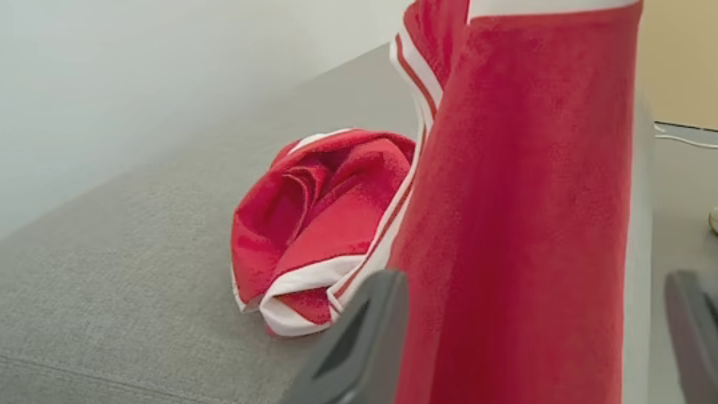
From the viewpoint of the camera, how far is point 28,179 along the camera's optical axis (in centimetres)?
94.9

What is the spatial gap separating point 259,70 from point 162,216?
737 millimetres

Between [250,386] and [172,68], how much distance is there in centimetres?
77.0

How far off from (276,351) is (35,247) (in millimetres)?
249

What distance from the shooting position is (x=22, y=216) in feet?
3.103

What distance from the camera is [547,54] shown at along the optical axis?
0.233m

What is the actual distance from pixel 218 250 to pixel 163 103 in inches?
24.20

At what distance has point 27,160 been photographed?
3.097ft

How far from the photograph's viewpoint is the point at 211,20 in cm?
118.1

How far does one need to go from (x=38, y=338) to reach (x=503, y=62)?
0.421 metres

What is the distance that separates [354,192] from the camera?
19.41 inches

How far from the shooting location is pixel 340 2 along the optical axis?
152.3 centimetres

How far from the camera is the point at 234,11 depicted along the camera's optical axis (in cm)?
122.8

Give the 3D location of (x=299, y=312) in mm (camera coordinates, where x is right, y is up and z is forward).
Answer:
(-36, -71, 442)

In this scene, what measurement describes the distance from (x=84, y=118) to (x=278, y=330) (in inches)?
26.24

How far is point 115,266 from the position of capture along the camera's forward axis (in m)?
0.568

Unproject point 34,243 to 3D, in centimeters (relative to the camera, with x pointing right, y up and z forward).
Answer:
(-25.7, -3.6, 61.8)

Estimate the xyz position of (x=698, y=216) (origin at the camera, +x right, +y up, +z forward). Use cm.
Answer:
(80.8, -2.9, 143.3)
